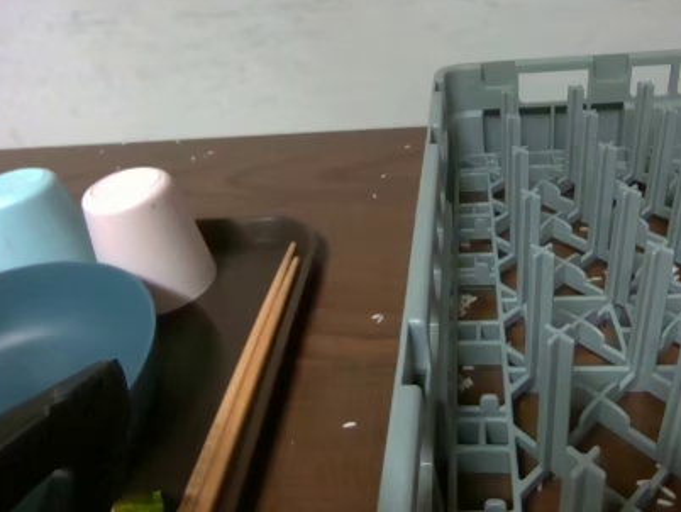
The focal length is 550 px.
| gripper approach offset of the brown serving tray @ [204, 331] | 21.8 cm |
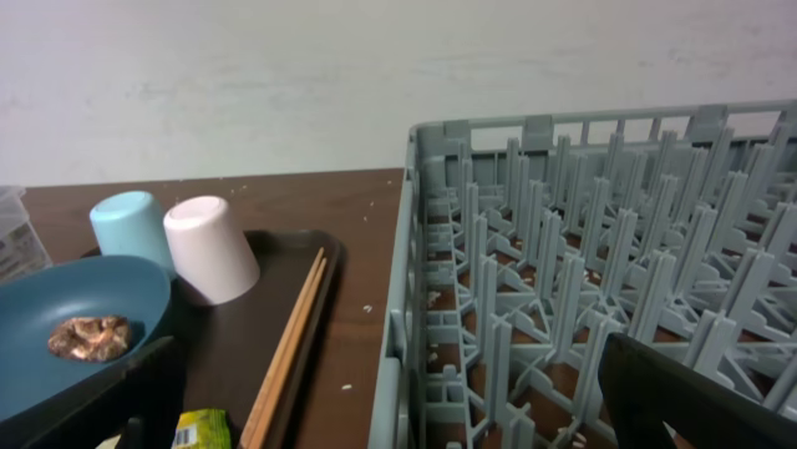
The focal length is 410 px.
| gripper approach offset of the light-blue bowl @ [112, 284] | 23.8 cm |
